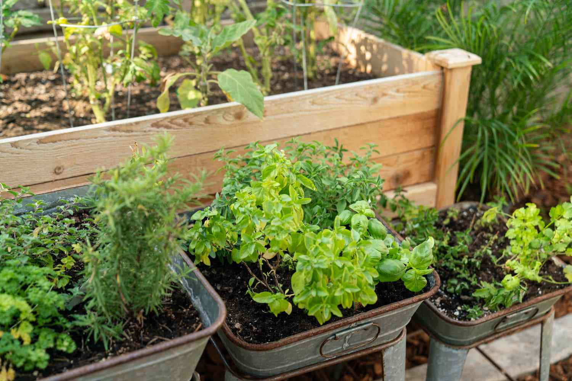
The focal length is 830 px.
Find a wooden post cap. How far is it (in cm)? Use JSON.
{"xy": [453, 58], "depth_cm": 203.8}
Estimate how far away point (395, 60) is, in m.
2.292
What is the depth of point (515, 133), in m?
2.307
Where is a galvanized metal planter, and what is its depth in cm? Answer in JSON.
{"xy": [325, 337], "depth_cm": 140.2}
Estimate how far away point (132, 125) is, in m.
1.796
